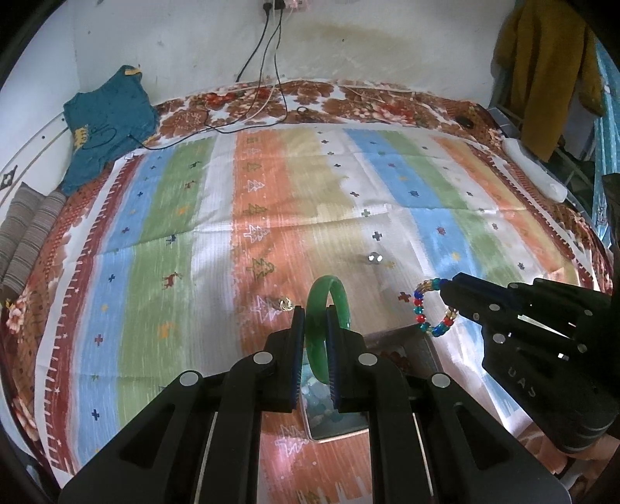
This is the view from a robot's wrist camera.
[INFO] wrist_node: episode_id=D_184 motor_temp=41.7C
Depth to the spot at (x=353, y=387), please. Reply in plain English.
The distance between the lens and the spot at (x=353, y=387) is 6.7 centimeters.
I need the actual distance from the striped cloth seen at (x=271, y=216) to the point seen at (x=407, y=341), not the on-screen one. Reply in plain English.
A string stretched from the striped cloth seen at (x=271, y=216) to the point seen at (x=407, y=341) would measure 28.2 centimeters.
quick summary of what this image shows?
A black gripper over a striped, patterned cloth holds a green band above a clear container, with a second black arm holding a beaded bracelet on the right and clothes around the edges.
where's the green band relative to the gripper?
It's between the two black fingers of the gripper in the foreground.
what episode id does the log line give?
The episode id is D_184.
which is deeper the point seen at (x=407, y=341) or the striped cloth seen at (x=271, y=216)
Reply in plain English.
Comparing the point seen at (x=407, y=341) with the striped cloth seen at (x=271, y=216), the object at greater depth is the striped cloth.
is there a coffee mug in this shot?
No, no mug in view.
